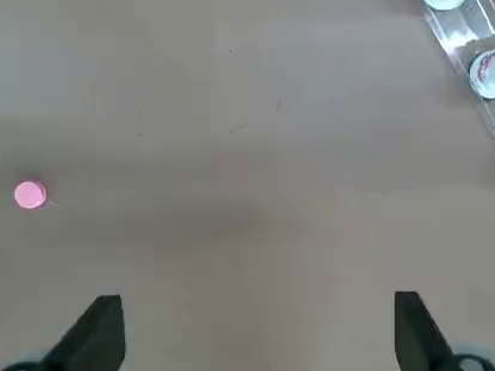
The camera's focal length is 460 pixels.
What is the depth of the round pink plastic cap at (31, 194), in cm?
66.8
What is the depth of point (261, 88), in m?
0.647
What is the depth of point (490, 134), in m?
0.654
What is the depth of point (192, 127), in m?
0.651
